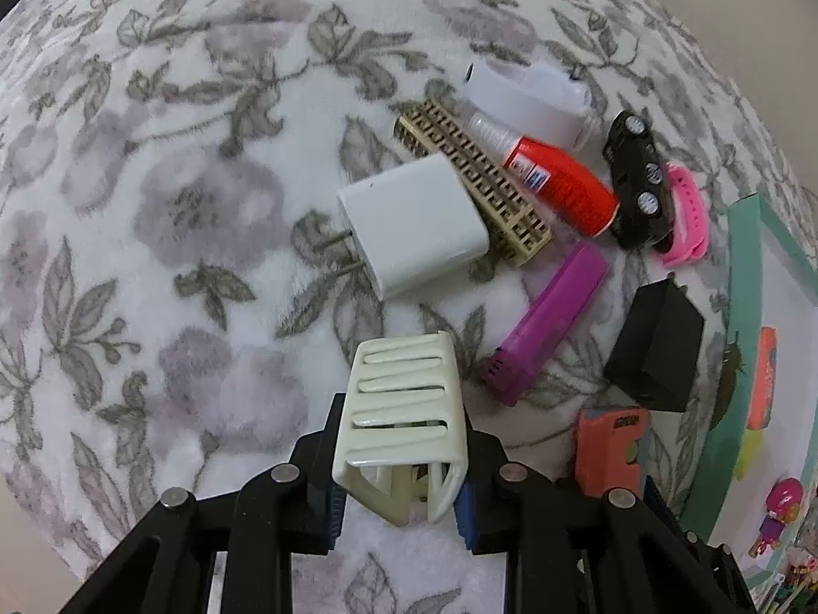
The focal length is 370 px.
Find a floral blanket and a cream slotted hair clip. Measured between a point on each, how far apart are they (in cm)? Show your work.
Floral blanket: at (157, 199), depth ~ 13.3 cm
Cream slotted hair clip: at (404, 395), depth ~ 9.0 cm
Gap in the image plane ~ 12.8 cm
Depth gap = 13.3 - 9.0 = 4.3 cm
Total distance = sqrt(gap in the image plane**2 + depth gap**2) = sqrt(12.8**2 + 4.3**2) = 13.5 cm
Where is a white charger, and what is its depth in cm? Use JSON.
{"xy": [413, 222], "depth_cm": 11.9}
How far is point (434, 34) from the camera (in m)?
0.160
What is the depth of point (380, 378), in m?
0.096
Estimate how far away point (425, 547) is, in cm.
13.1
